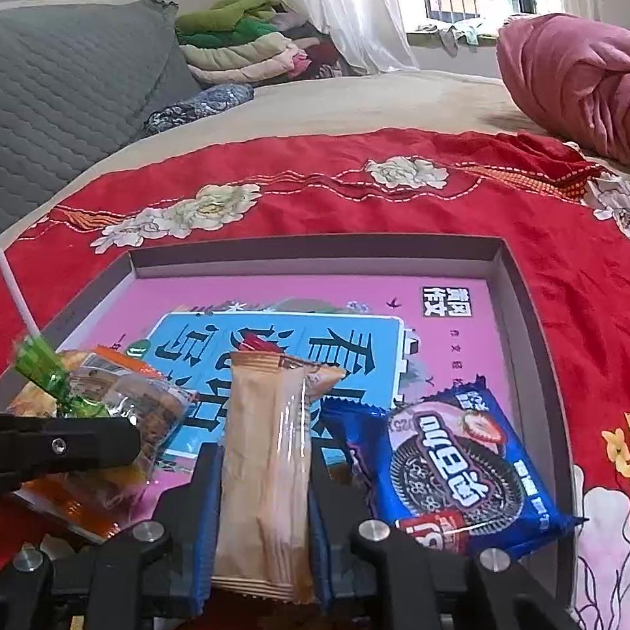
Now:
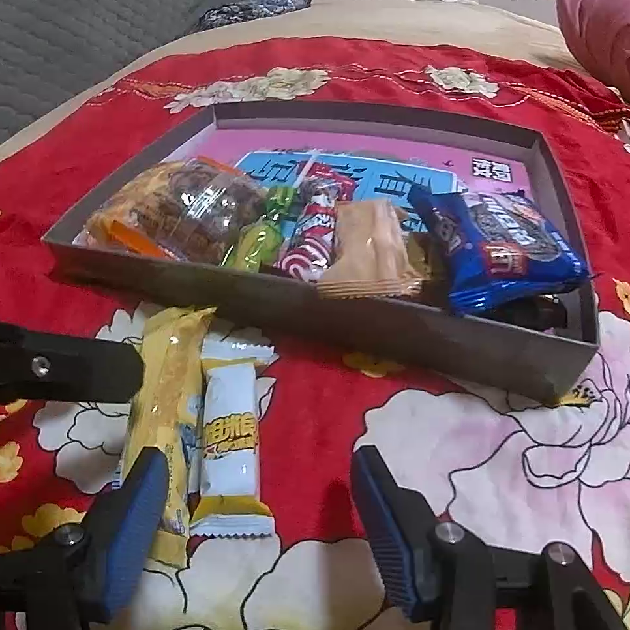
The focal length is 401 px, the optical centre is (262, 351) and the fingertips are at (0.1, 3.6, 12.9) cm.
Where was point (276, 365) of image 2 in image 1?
[182, 629]
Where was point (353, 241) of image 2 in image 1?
[237, 516]
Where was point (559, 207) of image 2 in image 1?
[531, 349]
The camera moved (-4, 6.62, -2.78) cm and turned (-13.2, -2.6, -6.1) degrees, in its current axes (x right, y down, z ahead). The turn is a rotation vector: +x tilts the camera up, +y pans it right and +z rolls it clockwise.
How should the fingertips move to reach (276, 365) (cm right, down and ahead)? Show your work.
In image 1: (182, 629)
Lens distortion: too large to triangulate
Estimated depth ≈ 17.1 cm
Right of the camera = (x - centre x) × depth / focal length = (276 - 262) × 17.1 / 401 = 0.6 cm
Down from the camera = (y - centre y) × depth / focal length = (365 - 351) × 17.1 / 401 = 0.6 cm
From the fingertips = (right, down, depth) - fingertips = (0.6, 0.6, 17.1) - (0.1, 3.6, 12.9) = (0.5, -3.0, 4.2) cm
Would the fingertips close on that exact spot? no
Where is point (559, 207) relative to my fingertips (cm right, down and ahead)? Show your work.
In image 1: (531, 349)
Lens distortion: too large to triangulate
Estimated depth ≈ 17.7 cm
Right of the camera ≈ 17.5 cm
Down from the camera ≈ -8.5 cm
From the fingertips = (right, down, depth) - fingertips = (17.5, -8.5, 17.7) - (0.1, 3.6, 12.9) = (17.4, -12.1, 4.8) cm
Would the fingertips close on that exact spot? no
